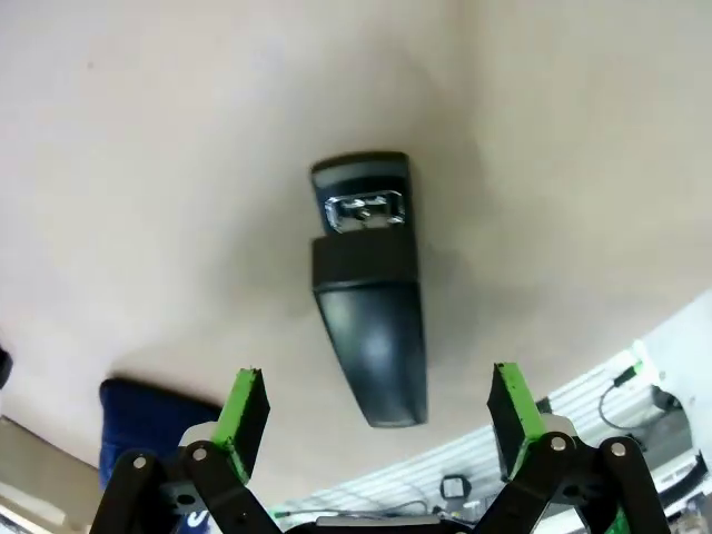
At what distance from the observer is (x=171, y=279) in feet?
0.544

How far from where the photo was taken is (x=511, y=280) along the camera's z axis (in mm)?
165

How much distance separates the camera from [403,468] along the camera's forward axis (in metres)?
0.596

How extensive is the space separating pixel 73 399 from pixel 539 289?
315 millimetres

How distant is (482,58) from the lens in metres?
0.108

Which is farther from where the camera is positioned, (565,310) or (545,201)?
(565,310)

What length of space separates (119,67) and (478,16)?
0.115 meters

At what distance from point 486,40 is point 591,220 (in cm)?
8.4

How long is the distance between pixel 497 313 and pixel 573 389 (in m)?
0.378

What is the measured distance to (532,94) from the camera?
114 millimetres

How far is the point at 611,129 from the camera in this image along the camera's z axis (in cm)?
11.9

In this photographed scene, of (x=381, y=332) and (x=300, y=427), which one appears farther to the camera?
(x=300, y=427)

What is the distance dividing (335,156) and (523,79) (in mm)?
67

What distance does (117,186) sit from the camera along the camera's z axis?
5.35 inches

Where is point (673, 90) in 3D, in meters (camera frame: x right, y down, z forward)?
(0.117, -0.068, 0.105)

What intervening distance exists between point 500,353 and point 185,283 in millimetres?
154

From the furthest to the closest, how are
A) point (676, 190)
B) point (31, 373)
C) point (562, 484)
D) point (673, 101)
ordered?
point (31, 373)
point (676, 190)
point (673, 101)
point (562, 484)

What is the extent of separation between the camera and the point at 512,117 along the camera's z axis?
0.120 metres

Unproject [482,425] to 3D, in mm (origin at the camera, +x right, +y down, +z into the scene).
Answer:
(81, 97, 243)

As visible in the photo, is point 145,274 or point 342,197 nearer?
point 342,197

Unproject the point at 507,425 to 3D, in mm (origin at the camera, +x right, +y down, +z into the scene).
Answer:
(46, 45, 112)

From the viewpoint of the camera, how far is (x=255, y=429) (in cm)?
12.2

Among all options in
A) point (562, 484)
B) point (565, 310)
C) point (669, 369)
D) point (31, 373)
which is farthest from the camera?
point (669, 369)
